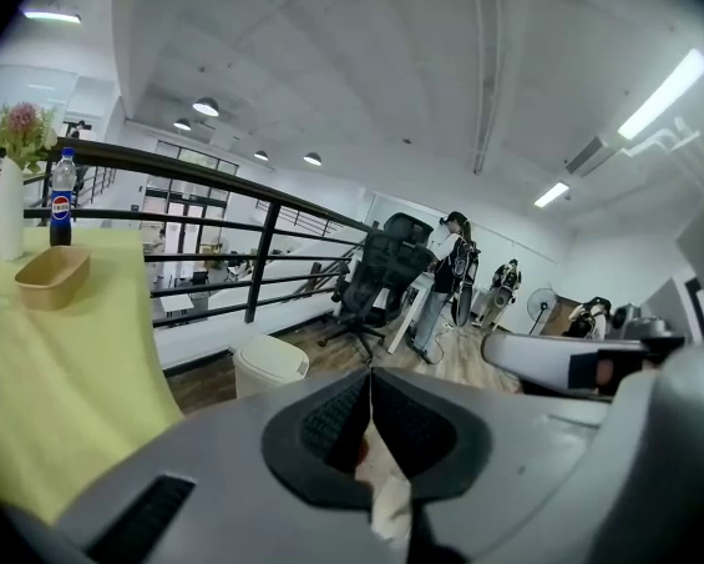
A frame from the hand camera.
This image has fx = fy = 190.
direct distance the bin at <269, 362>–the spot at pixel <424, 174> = 5.14 meters
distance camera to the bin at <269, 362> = 0.66 meters
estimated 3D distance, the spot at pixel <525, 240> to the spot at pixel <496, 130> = 2.53 meters
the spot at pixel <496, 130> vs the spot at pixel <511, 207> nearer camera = The spot at pixel <496, 130>
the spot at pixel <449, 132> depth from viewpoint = 2.85 meters
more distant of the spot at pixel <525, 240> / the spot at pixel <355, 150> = The spot at pixel <355, 150>
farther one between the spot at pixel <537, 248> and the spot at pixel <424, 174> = The spot at pixel <424, 174>
